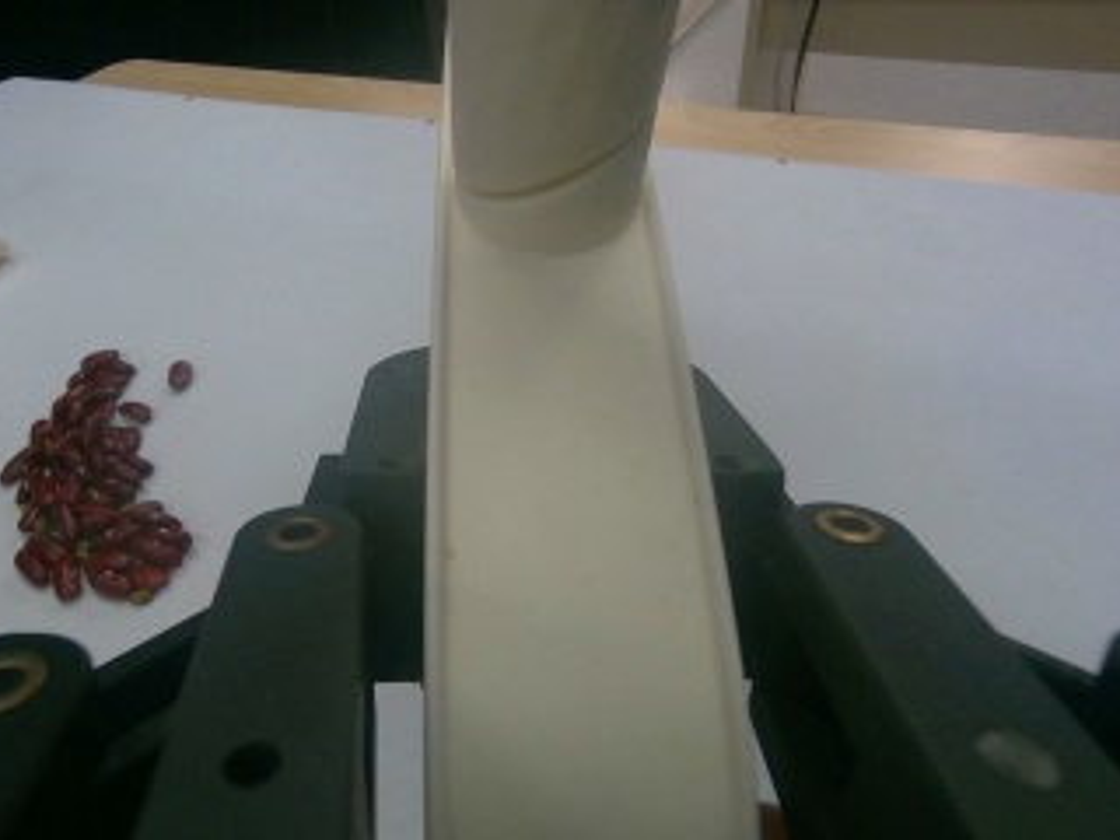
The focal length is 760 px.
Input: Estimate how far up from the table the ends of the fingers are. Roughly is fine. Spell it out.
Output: Ninety-seven millimetres
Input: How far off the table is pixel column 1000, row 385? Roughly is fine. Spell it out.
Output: Zero millimetres
